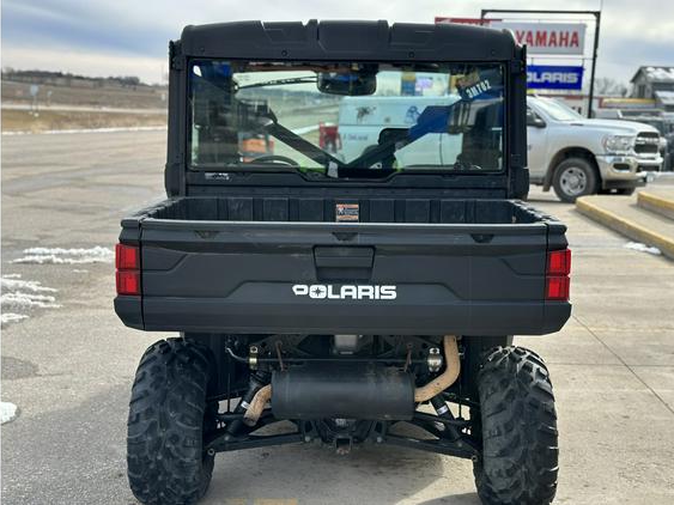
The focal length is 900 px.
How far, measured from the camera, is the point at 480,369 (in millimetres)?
4106

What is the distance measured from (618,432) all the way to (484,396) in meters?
1.60

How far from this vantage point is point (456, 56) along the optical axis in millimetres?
4661

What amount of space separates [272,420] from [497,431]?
1.07m

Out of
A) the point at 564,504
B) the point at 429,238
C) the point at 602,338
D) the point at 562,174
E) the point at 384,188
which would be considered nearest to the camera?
the point at 429,238

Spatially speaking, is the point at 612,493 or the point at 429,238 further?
the point at 612,493

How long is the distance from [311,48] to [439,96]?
76 centimetres

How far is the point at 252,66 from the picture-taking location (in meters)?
4.85

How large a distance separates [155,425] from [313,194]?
166 centimetres

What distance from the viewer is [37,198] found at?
54.2 ft

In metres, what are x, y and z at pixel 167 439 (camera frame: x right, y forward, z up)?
(-0.73, 3.88, -0.81)

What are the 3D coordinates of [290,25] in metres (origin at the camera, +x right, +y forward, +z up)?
(-0.24, 4.70, 1.19)

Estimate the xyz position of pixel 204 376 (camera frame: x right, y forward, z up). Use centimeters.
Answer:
(-60, 408, -56)

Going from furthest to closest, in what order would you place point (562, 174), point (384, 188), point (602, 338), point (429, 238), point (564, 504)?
1. point (562, 174)
2. point (602, 338)
3. point (384, 188)
4. point (564, 504)
5. point (429, 238)

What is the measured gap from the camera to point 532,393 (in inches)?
153

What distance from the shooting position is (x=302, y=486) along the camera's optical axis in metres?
4.40

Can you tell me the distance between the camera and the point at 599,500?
4255 millimetres

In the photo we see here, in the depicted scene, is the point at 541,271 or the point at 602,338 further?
the point at 602,338

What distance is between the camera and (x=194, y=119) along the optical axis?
4857 mm

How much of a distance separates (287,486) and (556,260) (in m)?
1.78

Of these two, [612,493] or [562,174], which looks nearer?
[612,493]

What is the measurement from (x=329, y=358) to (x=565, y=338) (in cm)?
370

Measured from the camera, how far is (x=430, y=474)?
4.56 m
